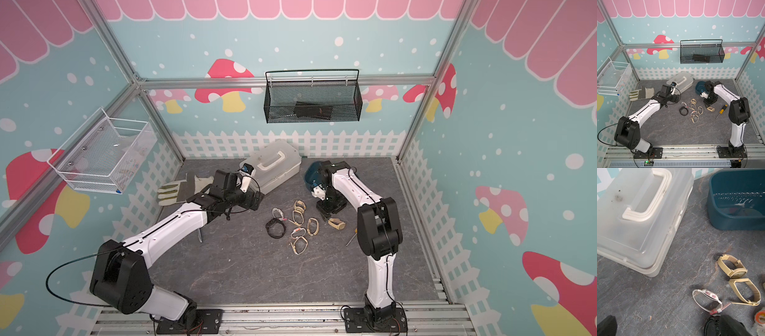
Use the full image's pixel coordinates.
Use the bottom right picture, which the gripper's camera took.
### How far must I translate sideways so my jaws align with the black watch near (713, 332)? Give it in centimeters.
right 8.7

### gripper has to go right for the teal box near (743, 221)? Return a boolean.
True

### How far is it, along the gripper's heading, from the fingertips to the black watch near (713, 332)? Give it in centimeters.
5.8

